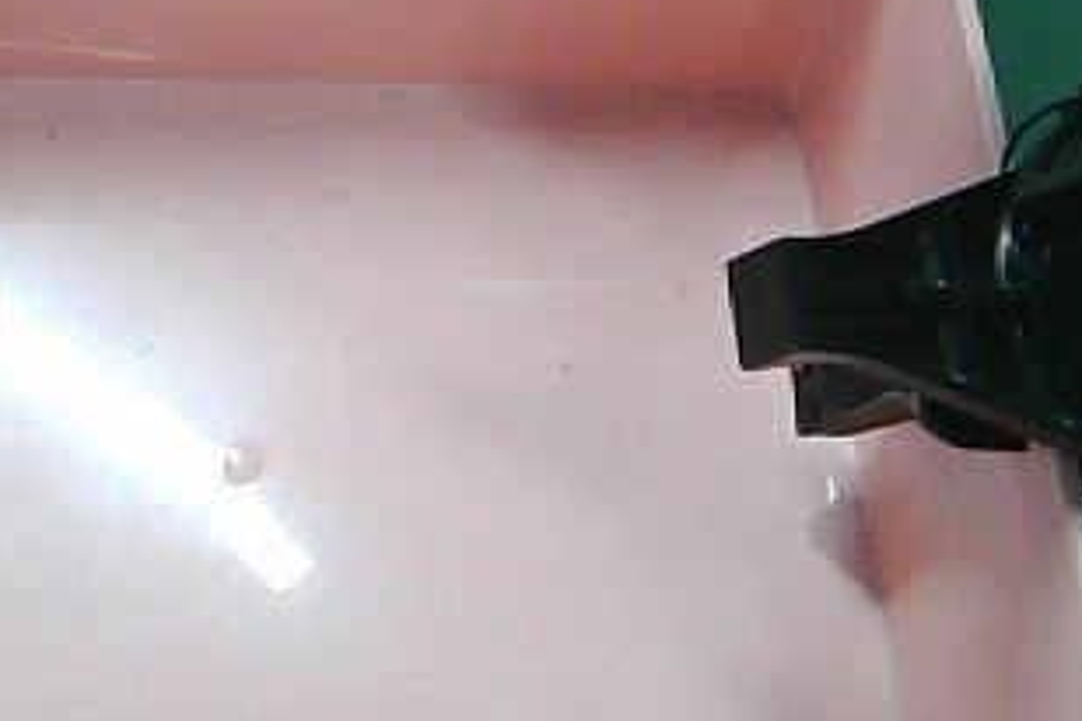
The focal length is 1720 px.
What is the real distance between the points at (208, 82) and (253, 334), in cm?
7.7
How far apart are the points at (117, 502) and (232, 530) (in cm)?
2.9
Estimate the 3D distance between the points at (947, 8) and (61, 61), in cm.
22.8
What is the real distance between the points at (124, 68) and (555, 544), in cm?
17.2
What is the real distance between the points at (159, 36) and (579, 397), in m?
0.144
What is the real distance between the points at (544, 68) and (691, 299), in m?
0.076
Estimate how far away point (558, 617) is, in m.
0.397
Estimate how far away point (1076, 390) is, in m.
0.306
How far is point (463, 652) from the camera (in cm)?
39.3
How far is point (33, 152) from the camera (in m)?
0.461
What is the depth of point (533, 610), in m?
0.398
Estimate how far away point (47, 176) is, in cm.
45.6
